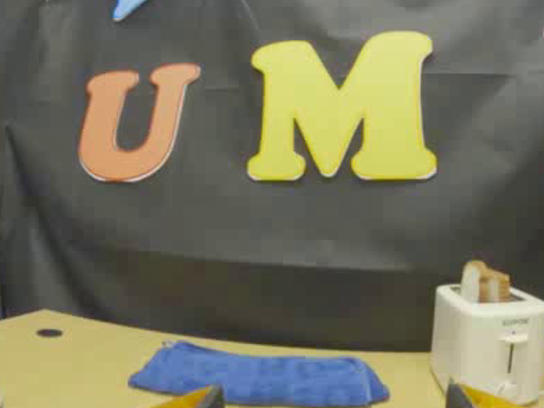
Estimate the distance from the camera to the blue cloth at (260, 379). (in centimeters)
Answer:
58.8 centimetres
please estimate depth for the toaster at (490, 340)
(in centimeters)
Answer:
46.2 centimetres
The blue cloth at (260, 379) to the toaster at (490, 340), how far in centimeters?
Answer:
32.3 centimetres
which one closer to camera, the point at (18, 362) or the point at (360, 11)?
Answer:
the point at (18, 362)
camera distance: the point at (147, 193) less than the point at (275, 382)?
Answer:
no
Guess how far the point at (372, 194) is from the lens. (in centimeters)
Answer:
74.7 centimetres
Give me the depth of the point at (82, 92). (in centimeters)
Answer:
104.0 centimetres
